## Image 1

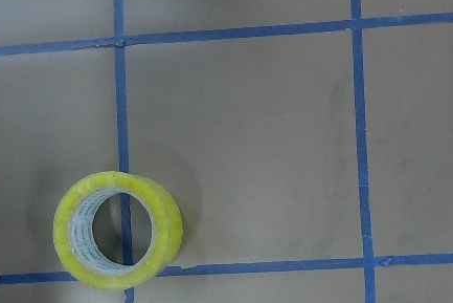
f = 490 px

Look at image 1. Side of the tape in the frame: left.
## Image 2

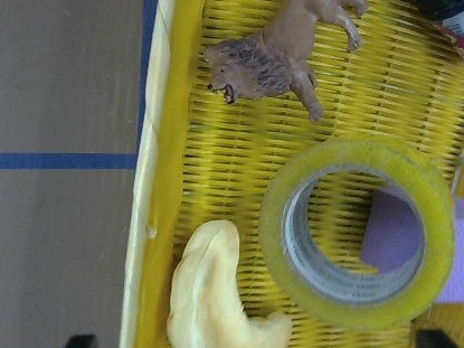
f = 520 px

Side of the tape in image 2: right.
